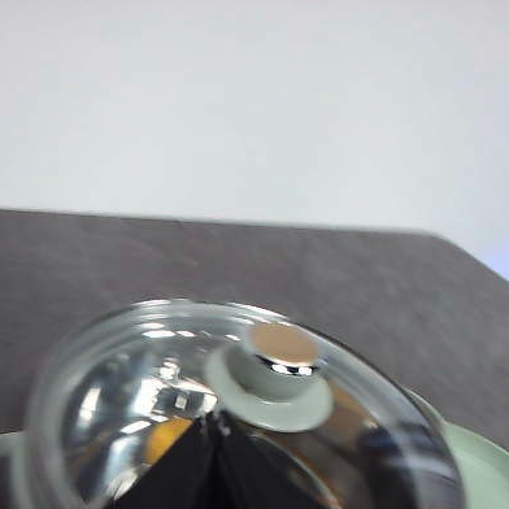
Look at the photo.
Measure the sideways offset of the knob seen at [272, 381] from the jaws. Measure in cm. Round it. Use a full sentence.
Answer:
Relative to the jaws, the side-to-side position of the knob seen at [272, 381] is 3 cm to the right.
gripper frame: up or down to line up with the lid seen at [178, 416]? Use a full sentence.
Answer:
In the tool frame, pointing straight at the lid seen at [178, 416] requires the gripper to move down.
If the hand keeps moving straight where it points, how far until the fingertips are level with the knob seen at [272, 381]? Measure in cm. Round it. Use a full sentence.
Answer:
Projected onto the approach axis, the distance from the fingertips to the knob seen at [272, 381] comes to 14 cm.
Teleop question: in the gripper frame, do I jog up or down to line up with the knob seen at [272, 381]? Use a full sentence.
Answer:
In the gripper's frame, the vertical direction toward the knob seen at [272, 381] is down.
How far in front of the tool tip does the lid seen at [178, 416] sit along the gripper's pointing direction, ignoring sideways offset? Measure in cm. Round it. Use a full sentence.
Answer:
In the gripper's forward direction, the gap from the tips to the lid seen at [178, 416] measures 22 cm.
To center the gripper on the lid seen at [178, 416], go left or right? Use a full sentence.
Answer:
Relative to the end effector, the lid seen at [178, 416] falls on the left.
